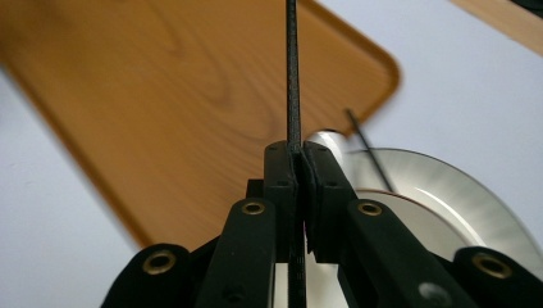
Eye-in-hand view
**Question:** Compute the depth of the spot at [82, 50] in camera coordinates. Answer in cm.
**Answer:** Around 26.0cm.

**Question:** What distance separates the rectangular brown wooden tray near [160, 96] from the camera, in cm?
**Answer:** Around 24.4cm.

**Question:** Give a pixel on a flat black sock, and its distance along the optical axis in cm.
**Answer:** I don't see a flat black sock.

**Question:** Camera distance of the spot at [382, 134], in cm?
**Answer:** Around 24.1cm.

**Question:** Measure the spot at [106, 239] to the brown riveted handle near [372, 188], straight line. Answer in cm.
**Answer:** I don't see any brown riveted handle in this image.

